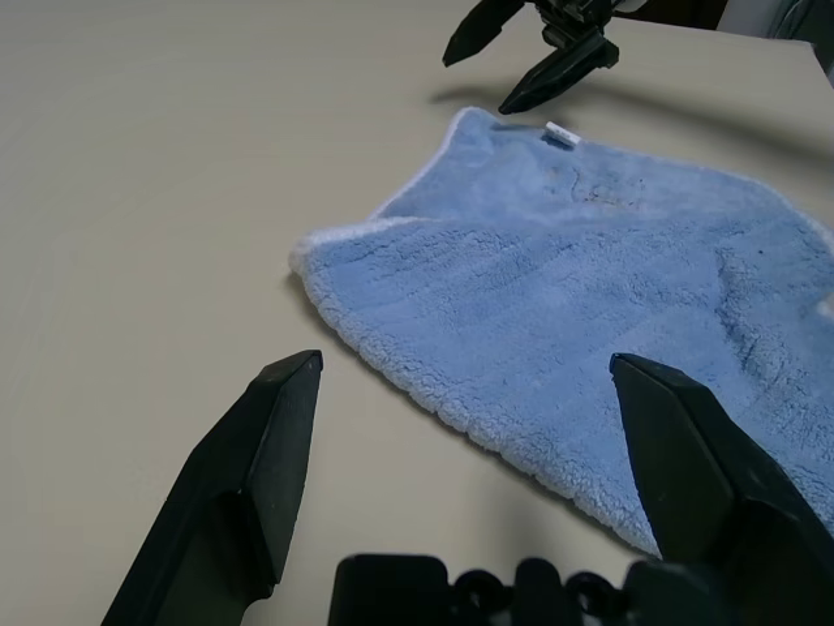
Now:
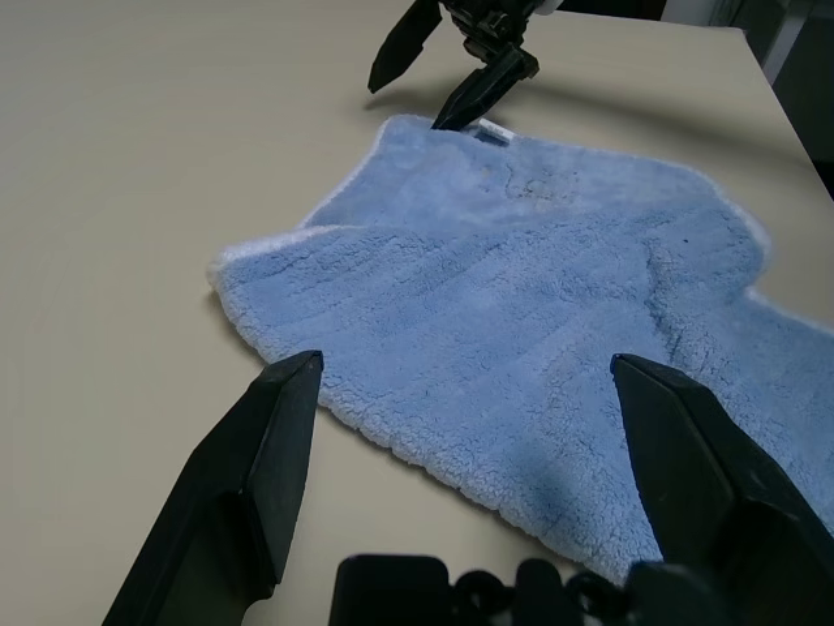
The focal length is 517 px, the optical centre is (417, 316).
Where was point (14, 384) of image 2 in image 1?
[117, 347]
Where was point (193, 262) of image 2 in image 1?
[275, 245]
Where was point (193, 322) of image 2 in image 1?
[277, 302]
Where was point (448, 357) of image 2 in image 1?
[524, 350]
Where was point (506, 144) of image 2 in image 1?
[571, 148]
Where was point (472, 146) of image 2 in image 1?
[538, 148]
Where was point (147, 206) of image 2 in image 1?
[230, 190]
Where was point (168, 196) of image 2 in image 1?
[249, 181]
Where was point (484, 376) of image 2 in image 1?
[558, 370]
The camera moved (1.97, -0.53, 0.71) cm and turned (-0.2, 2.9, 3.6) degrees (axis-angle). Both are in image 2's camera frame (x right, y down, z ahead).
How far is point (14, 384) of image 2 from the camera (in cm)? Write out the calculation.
Match in image 1: (117, 347)
Lens distortion: small
Without the rotation = (117, 347) rotated by (0.2, -2.9, -3.6) degrees = (84, 366)
Disparity in x = 84 - 14 = 70 px
Pixels from centre = 84 - 417 = -333 px
Depth = (focal length * move right - pixels from centre * move ahead) / disparity = (517 * 1.97 - (-333) * 0.71) / 70 = (1018.49 - (-236.43)) / 70 = 1254.92 / 70 = 17.9 cm
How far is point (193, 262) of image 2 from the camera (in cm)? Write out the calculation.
Match in image 1: (275, 245)
Lens distortion: small
Without the rotation = (275, 245) rotated by (0.2, -2.9, -3.6) degrees = (242, 252)
Disparity in x = 242 - 193 = 49 px
Pixels from centre = 242 - 417 = -175 px
Depth = (focal length * move right - pixels from centre * move ahead) / disparity = (517 * 1.97 - (-175) * 0.71) / 49 = (1018.49 - (-124.25)) / 49 = 1142.74 / 49 = 23.3 cm
